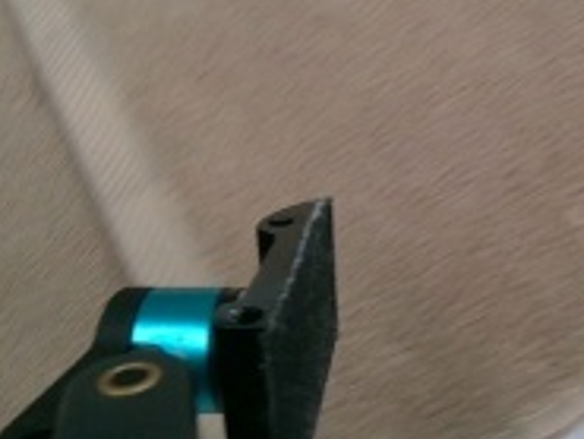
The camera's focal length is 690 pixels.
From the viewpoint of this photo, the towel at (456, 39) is 223 millimeters away.
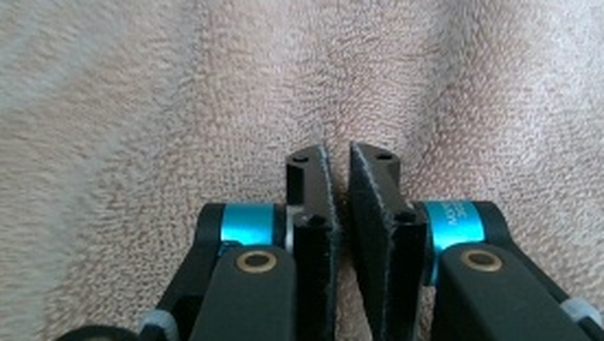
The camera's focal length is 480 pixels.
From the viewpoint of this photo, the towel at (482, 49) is 150 millimeters away.
